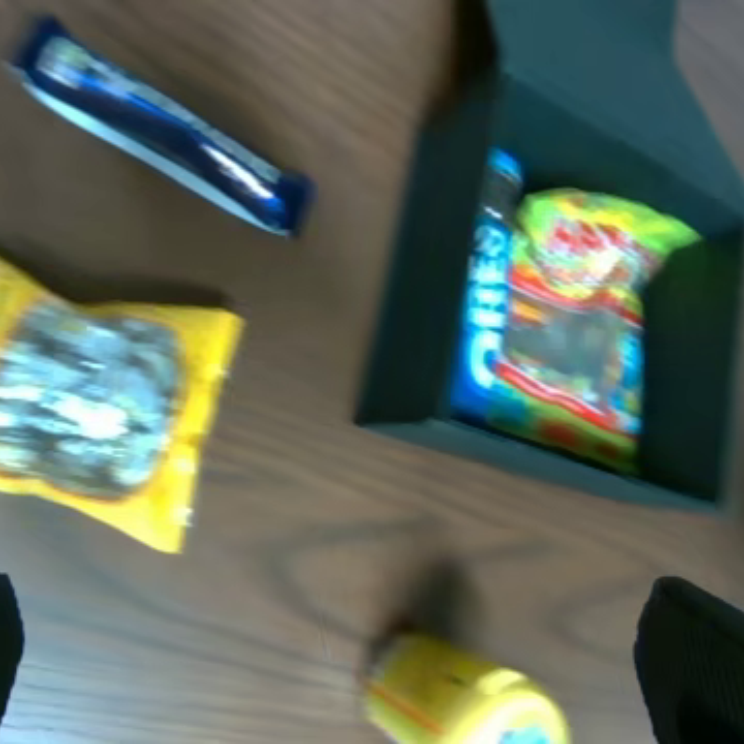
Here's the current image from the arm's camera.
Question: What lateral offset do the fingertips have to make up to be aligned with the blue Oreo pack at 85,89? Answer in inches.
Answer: left by 4 in

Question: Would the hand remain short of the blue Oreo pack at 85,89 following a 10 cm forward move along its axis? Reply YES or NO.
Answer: YES

